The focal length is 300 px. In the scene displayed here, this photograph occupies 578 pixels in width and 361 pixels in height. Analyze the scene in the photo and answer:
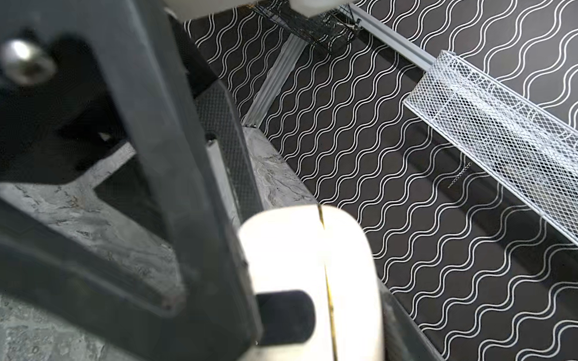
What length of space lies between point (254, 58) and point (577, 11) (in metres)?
0.664

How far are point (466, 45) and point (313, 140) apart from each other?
410mm

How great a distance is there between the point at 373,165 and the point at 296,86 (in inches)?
12.15

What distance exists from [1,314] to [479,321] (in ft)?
2.284

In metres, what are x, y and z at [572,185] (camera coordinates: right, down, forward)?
(0.377, 0.005, 0.380)

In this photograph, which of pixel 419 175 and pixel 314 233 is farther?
pixel 419 175

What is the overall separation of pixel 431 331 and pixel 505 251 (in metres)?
0.214

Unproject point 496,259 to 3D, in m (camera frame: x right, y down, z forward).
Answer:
(0.392, 0.137, 0.562)

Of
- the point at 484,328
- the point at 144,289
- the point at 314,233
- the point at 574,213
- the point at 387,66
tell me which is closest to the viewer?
the point at 144,289

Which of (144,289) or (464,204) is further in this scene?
(464,204)

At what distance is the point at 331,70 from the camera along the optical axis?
755mm

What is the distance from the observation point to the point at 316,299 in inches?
3.21

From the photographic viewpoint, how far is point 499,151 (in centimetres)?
42.9

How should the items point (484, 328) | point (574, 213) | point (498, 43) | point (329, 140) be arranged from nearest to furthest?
point (574, 213) → point (498, 43) → point (484, 328) → point (329, 140)

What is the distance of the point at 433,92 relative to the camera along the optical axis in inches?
19.00

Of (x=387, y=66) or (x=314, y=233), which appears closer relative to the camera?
(x=314, y=233)

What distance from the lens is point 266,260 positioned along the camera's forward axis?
0.085m

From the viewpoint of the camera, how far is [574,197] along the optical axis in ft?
1.256

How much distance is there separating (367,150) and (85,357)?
0.598m

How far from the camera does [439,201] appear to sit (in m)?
0.616

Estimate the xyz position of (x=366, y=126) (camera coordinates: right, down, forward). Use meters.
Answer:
(0.190, -0.126, 0.708)

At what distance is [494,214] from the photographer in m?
0.560

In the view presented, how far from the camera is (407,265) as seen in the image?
0.661 metres
